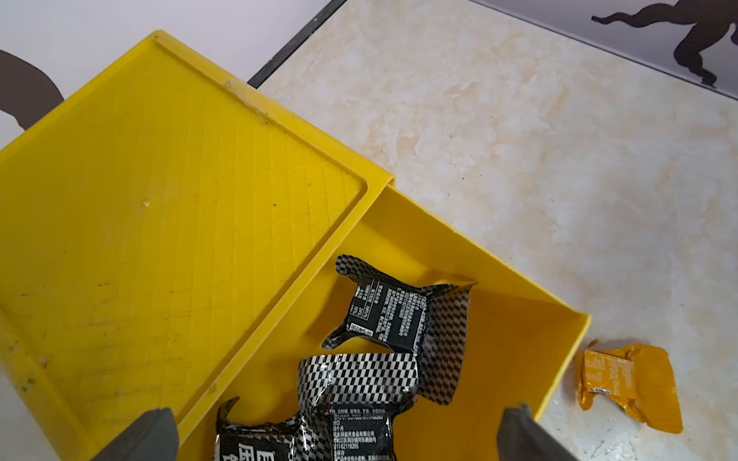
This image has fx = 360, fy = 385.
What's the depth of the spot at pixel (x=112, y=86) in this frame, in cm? Approx. 21.6 centimetres.
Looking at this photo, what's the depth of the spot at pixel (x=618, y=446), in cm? Approx. 34.8 centimetres.
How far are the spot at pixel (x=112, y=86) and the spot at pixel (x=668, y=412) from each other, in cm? Approx. 49.9 centimetres.
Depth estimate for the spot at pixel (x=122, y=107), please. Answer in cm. Approx. 21.0 centimetres.
